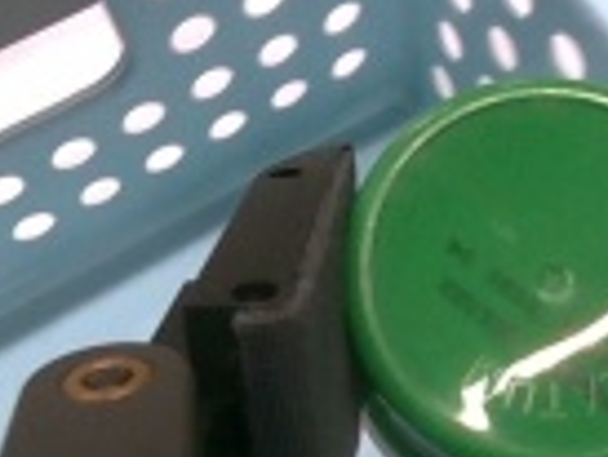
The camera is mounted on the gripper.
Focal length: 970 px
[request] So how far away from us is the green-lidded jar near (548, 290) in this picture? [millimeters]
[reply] 84mm
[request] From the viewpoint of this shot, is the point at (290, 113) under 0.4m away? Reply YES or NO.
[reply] YES
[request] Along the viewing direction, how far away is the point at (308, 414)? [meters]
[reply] 0.080m
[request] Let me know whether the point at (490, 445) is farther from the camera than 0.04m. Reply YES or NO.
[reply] YES
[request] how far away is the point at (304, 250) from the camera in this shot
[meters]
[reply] 0.085m
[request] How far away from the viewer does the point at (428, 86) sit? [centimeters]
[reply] 22.2cm
